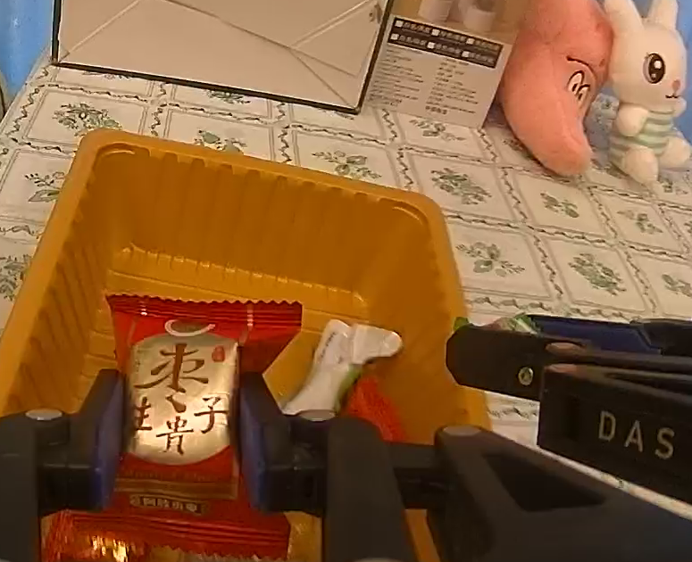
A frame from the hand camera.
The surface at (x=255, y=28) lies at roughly 0.511m from the camera.
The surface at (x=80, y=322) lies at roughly 0.310m from the camera.
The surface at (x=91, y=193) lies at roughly 0.328m from the camera.
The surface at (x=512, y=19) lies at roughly 0.559m from the camera.
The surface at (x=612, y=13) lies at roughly 0.592m from the camera.
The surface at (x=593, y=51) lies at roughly 0.610m from the camera.
